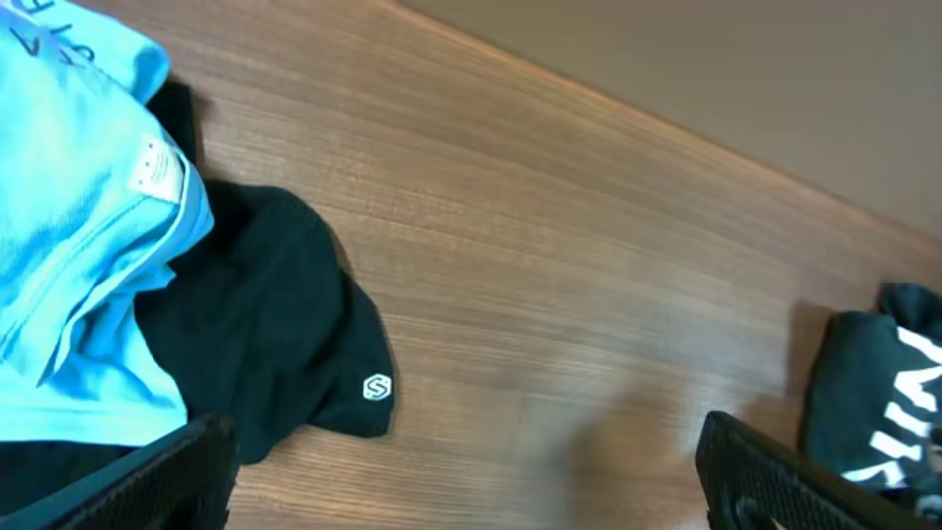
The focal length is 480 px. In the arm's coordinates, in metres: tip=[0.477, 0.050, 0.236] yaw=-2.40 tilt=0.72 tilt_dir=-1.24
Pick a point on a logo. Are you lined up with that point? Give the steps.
Logo: at (377, 383)
Where the gripper would land if it went straight down: (350, 382)
Error right in the image ≈ 0.017 m
Error up in the image ≈ -0.001 m
Image right, in the arm's axes = (cos(yaw), sin(yaw)) = (cos(-2.40), sin(-2.40)) = (-0.737, -0.675)
Image up, in the arm's axes = (-sin(yaw), cos(yaw)) = (0.675, -0.737)
Move = error right × image right + error up × image up = 0.017 × (-0.737, -0.675) + (-0.001) × (0.675, -0.737) = (-0.013, -0.011) m
Goal = tip + move = (0.477, 0.050) + (-0.013, -0.011) = (0.464, 0.039) m
Length of the move = √((-0.013)² + (-0.011)²) = 0.017 m
Lined up (within 0.02 m)? 0.017 < 0.02, so yes
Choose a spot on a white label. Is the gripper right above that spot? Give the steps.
White label: at (155, 181)
Where the gripper would land if it went straight down: (350, 382)
Error right in the image ≈ -0.105 m
Error up in the image ≈ 0.097 m
Image right, in the arm's axes = (cos(yaw), sin(yaw)) = (cos(-2.40), sin(-2.40)) = (-0.737, -0.675)
Image up, in the arm's axes = (-sin(yaw), cos(yaw)) = (0.675, -0.737)
Move = error right × image right + error up × image up = -0.105 × (-0.737, -0.675) + 0.097 × (0.675, -0.737) = (0.143, -0.001) m
Goal = tip + move = (0.477, 0.050) + (0.143, -0.001) = (0.620, 0.049) m
Length of the move = √(0.143² + (-0.001)²) = 0.143 m
Lined up (within 0.02 m)? 0.143 ≥ 0.02, so no
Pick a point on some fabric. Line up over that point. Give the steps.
Fabric: at (103, 196)
Where the gripper would land if it went straight down: (350, 382)
Error right in the image ≈ -0.126 m
Error up in the image ≈ 0.087 m
Image right, in the arm's axes = (cos(yaw), sin(yaw)) = (cos(-2.40), sin(-2.40)) = (-0.737, -0.675)
Image up, in the arm's axes = (-sin(yaw), cos(yaw)) = (0.675, -0.737)
Move = error right × image right + error up × image up = -0.126 × (-0.737, -0.675) + 0.087 × (0.675, -0.737) = (0.152, 0.021) m
Goal = tip + move = (0.477, 0.050) + (0.152, 0.021) = (0.629, 0.071) m
Length of the move = √(0.152² + 0.021²) = 0.153 m
Lined up before the move (within 0.02 m)? 0.153 ≥ 0.02, so no
